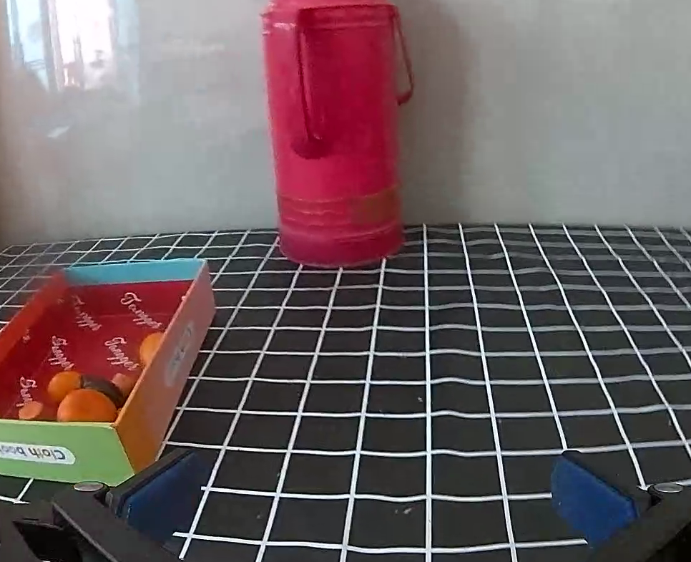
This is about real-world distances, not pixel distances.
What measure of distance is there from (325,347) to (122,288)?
218 millimetres

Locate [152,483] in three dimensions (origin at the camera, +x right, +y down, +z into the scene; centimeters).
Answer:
(-4.0, 4.1, 9.9)

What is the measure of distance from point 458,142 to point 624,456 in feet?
1.509

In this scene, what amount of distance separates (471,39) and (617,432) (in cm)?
49.0

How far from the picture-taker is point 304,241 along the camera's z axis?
58.8cm

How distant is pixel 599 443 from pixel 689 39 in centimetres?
57.1

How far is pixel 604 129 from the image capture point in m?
0.623

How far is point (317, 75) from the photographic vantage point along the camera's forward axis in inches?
19.38

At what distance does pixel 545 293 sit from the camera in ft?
1.656

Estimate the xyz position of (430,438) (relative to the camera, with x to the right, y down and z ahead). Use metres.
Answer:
(0.056, 0.103, 0.338)

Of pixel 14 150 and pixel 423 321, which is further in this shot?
pixel 14 150

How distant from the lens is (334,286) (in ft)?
1.792

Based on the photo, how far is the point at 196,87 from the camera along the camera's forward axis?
2.167 feet

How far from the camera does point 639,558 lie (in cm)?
5.9

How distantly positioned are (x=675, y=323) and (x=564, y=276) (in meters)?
0.134

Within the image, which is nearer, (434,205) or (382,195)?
(382,195)

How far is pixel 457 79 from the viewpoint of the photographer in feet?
2.047

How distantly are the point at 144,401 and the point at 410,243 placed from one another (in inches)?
15.44

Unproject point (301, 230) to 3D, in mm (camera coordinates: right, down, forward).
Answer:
(-48, -55, 585)

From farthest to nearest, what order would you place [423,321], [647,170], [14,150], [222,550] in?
[14,150]
[647,170]
[423,321]
[222,550]

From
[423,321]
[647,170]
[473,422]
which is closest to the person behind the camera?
[473,422]

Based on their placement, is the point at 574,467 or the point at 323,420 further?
the point at 323,420

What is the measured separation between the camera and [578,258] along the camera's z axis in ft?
1.888
